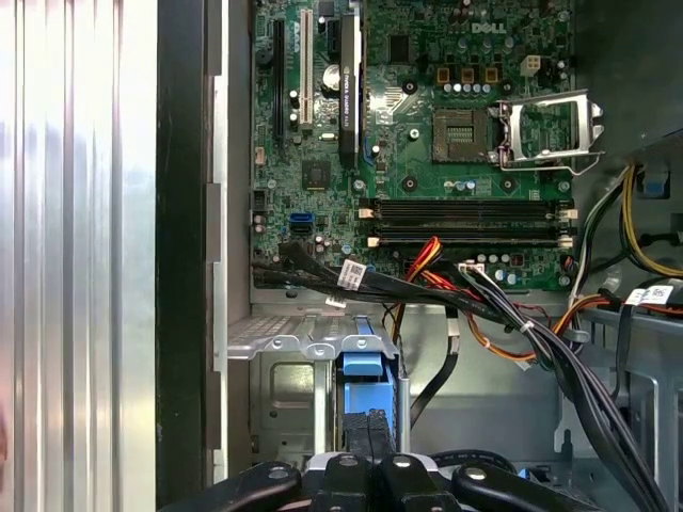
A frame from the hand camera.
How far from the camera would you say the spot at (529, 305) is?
Looks like 32.2 cm.
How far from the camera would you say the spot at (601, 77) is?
Looks like 29.7 cm.
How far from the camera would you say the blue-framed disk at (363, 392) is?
Looks like 18.1 cm.
